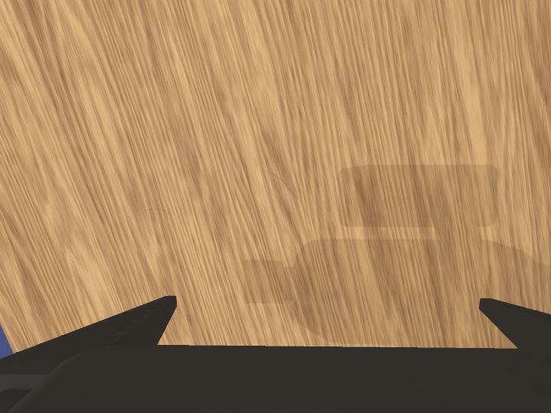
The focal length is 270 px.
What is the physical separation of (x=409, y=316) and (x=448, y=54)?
0.147m

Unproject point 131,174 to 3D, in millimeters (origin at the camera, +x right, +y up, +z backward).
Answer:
(-82, 18, -152)

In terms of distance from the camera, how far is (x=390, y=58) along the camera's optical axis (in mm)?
139

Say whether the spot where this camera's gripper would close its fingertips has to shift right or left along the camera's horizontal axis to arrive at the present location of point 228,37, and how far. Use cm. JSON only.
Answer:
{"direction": "left", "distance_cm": 4.3}

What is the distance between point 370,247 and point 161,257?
0.405 feet

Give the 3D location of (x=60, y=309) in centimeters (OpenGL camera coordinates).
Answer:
(-13.3, -6.4, -16.6)

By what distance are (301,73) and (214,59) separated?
4.6cm

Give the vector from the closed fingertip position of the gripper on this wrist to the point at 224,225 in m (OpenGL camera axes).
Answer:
(-0.048, 0.023, -0.060)

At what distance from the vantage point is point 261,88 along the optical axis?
0.143 meters

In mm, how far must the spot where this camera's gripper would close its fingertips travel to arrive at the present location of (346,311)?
77

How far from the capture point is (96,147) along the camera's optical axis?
15.0cm

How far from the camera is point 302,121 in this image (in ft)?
0.476

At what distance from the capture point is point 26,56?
0.144 m

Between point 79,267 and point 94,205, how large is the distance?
40mm

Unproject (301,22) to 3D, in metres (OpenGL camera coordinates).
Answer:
(0.014, 0.095, -0.138)

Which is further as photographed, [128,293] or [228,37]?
[128,293]

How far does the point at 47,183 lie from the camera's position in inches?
6.05

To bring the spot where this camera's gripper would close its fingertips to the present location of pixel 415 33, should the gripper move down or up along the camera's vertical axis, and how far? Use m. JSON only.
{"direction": "up", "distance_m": 0.123}

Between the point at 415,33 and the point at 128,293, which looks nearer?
the point at 415,33

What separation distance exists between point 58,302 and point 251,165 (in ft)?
0.480

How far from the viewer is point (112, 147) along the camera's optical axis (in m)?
0.150

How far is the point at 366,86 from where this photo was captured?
0.142 metres

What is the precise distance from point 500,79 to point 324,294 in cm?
14.9

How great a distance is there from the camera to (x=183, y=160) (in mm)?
150
